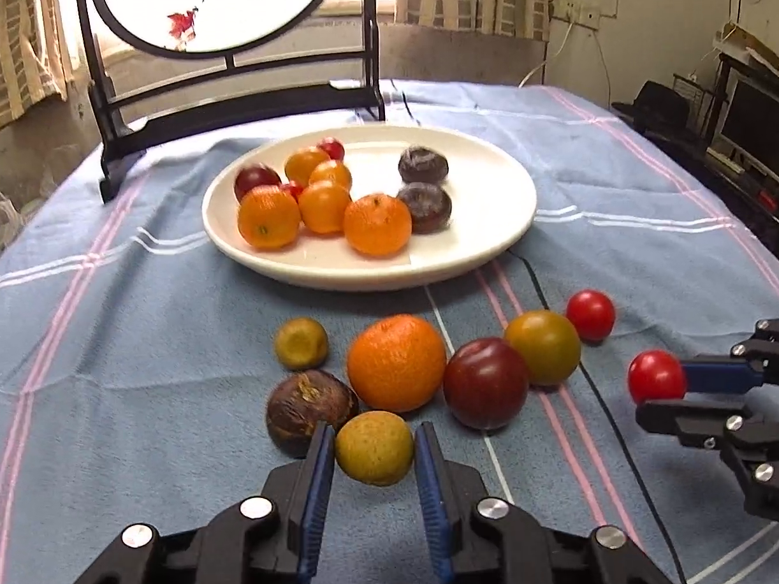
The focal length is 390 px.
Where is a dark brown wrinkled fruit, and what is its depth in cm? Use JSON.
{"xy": [308, 398], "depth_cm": 17.0}
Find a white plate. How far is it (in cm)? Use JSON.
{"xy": [489, 188], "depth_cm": 30.4}
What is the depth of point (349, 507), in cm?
15.3
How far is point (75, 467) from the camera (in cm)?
15.6
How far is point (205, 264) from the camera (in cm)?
26.3
